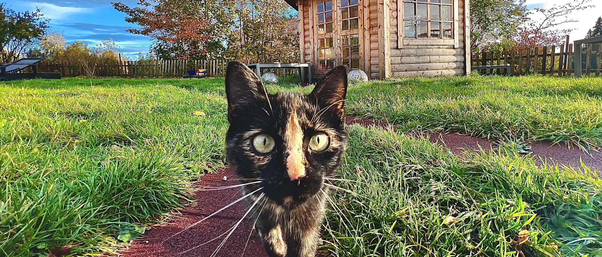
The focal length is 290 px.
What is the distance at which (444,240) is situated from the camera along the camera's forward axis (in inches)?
47.4

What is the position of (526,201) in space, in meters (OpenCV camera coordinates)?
(1.09, 0.35, 1.42)

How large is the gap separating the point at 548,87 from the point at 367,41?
17.6ft

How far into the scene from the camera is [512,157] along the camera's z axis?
1949 mm

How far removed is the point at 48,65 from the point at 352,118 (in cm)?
2064

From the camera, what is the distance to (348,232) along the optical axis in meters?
1.30

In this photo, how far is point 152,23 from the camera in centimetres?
1623

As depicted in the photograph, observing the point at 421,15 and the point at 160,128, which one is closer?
the point at 160,128

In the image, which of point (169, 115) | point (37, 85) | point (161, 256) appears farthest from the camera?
point (37, 85)

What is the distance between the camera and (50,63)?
1697 centimetres

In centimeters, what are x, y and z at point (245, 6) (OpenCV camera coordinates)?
(-309, -679, 1630)

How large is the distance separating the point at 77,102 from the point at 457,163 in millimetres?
4434

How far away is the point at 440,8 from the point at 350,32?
302cm

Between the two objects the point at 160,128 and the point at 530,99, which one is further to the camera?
the point at 530,99

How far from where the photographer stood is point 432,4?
9516 millimetres

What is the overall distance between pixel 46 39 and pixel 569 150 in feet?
74.2

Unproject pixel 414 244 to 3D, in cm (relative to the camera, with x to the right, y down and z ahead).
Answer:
(45, 46, 117)

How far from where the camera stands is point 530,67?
35.6ft

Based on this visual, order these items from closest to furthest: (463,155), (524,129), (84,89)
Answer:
(463,155)
(524,129)
(84,89)

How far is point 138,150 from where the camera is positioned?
210 centimetres

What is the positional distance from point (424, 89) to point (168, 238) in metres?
5.01

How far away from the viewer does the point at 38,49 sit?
16.5 m

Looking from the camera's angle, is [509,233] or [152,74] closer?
[509,233]
